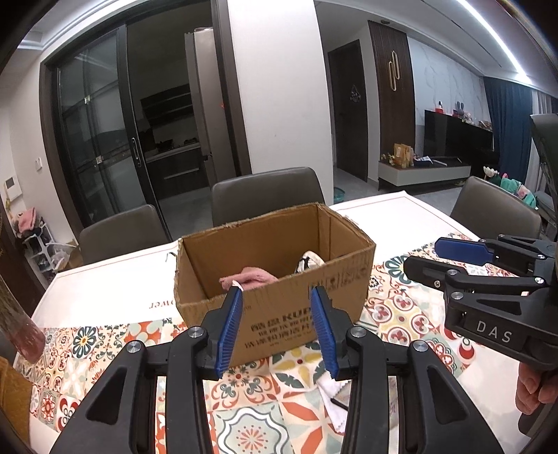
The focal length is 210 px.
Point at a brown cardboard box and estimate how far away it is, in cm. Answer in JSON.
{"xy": [272, 241], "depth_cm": 35.3}
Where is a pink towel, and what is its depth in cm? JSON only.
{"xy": [253, 278], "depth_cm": 31.7}
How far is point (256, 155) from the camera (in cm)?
132.1
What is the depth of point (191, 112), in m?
2.771
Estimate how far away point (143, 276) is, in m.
0.472
